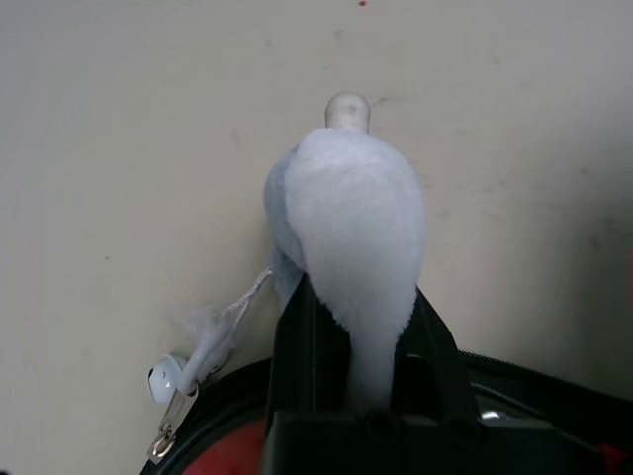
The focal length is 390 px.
Q: How far is the pale plush ball charm @ 351,219 from where the picture was taken, in centimetres?
A: 9.6
Q: From this vantage point, how far off is point 462,332, in centimetres?
A: 17.4
Q: If I'm looking through this camera, how far away is point 517,260, in centimetres?
A: 18.8
Q: What's the 3D distance the pale plush ball charm @ 351,219 to point 261,306, in centimetres?
A: 10.9
